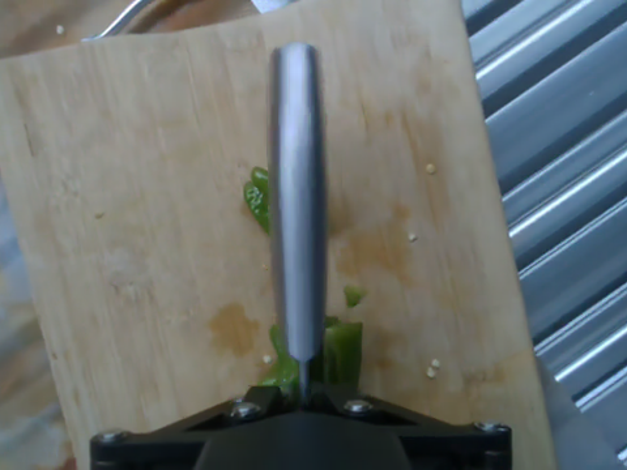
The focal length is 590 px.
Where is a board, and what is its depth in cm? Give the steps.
Pixel: (115, 248)
Endpoints: (39, 315), (502, 216)
Size in pixels = √((502 - 39)² + (315 - 216)²) = 473 px
True size ≈ 23.3 cm
Depth = focal length · true size / size in pixels = 590 · 23.3 / 473 = 29.1 cm
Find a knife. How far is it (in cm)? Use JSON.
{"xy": [298, 196], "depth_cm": 14.5}
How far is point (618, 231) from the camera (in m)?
0.317
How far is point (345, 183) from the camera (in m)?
0.290
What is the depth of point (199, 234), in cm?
29.0
